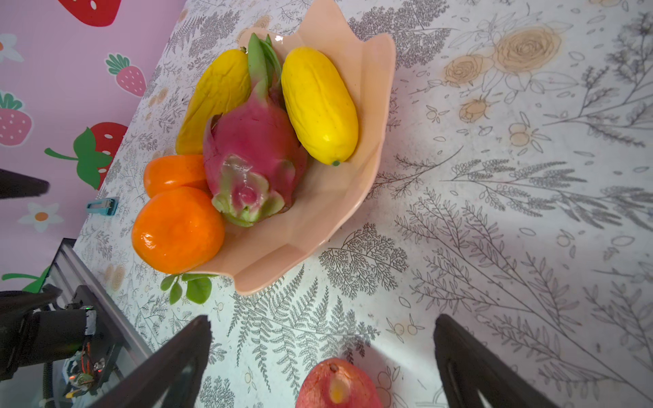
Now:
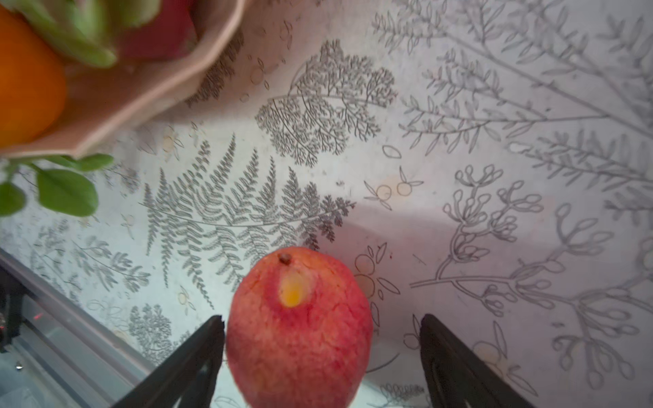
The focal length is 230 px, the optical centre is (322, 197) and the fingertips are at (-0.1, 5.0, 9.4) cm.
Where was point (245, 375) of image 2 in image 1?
out of view
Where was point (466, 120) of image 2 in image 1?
[450, 293]
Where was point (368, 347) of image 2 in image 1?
out of view
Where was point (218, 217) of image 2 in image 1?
[285, 319]
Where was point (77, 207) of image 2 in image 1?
[198, 297]
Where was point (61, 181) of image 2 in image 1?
[197, 280]
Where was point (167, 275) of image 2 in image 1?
[239, 356]
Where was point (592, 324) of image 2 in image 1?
out of view
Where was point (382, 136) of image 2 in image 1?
[398, 290]
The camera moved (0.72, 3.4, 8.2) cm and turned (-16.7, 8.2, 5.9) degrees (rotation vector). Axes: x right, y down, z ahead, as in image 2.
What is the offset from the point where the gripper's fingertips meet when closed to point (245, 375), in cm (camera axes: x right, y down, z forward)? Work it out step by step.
Same point in image 1: out of view, so can't triangulate
Depth ≈ 7.4 cm
Right of the camera ≈ -2.5 cm
Down from the camera ≈ 5.4 cm
From the fingertips = (right, down, depth) − fingertips = (-2.5, 5.4, 7.4) − (-0.1, 5.0, 9.4) = (-2.4, 0.4, -2.0) cm
Would the fingertips close on that exact spot? maybe
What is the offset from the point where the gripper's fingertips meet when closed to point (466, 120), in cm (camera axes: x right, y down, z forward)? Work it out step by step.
Same point in image 1: (450, 293)
Lens distortion: small, but non-square pixels can throw off triangulation
Depth ≈ 9.4 cm
Right of the camera ≈ 5.9 cm
Down from the camera ≈ -2.9 cm
From the fingertips = (right, down, depth) − fingertips = (5.9, -2.9, 9.4) − (-0.1, 5.0, 9.4) = (6.0, -7.9, 0.0) cm
Would the fingertips close on that exact spot? no
